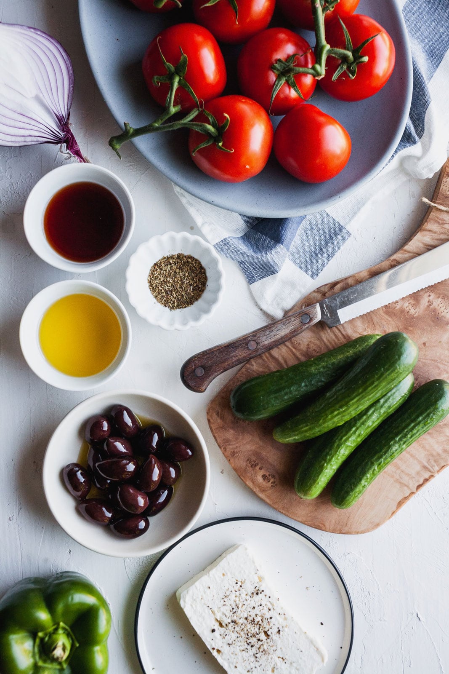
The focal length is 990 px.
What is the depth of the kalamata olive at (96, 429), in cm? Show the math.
Edge pixels: (97, 415), (97, 443)
Actual size ≈ 2.0 cm
Apparent size = 443 − 415 = 28 px
Distance = focal length × actual size ÷ apparent size = 990 × 2.0 ÷ 28 = 70.7 cm
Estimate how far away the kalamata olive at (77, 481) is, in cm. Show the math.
Edge pixels: (67, 464), (86, 497)
Actual size ≈ 2.8 cm
Apparent size = √((86 − 67)² + (497 − 464)²) = 38 px
Distance = focal length × actual size ÷ apparent size = 990 × 2.8 ÷ 38 = 72.9 cm
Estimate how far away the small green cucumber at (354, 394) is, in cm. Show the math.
Edge pixels: (284, 443), (407, 335)
Actual size ≈ 11.8 cm
Apparent size = √((407 − 284)² + (443 − 335)²) = 164 px
Distance = focal length × actual size ÷ apparent size = 990 × 11.8 ÷ 164 = 71.2 cm
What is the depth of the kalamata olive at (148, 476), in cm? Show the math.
Edge pixels: (154, 455), (145, 492)
Actual size ≈ 2.8 cm
Apparent size = √((154 − 145)² + (492 − 455)²) = 38 px
Distance = focal length × actual size ÷ apparent size = 990 × 2.8 ÷ 38 = 72.9 cm
